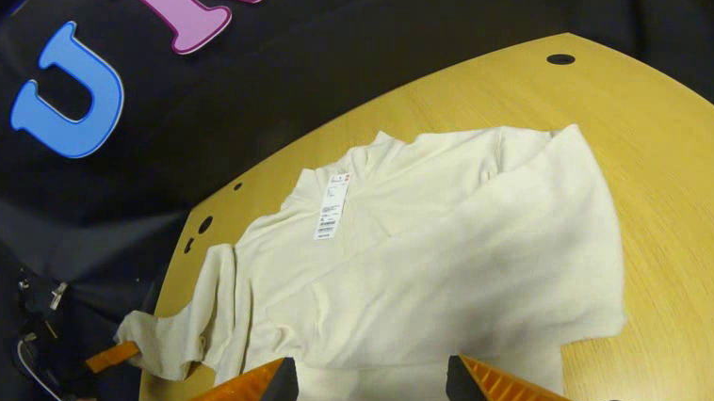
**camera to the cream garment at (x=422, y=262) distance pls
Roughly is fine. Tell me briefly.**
Estimated at 0.27 m.

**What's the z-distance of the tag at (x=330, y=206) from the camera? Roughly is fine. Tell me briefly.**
Close to 0.42 m.

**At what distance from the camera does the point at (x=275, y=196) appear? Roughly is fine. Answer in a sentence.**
The depth is 0.55 m.

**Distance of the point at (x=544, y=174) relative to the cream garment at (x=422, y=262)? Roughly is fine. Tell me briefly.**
Around 0.15 m.

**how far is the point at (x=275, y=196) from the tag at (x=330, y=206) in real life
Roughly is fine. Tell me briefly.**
About 0.18 m, straight-line.

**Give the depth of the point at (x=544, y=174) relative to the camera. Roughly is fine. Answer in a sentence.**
That's 0.25 m.

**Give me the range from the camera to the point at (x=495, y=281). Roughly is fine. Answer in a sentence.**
It's about 0.21 m away.

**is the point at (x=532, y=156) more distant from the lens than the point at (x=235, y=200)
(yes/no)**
No

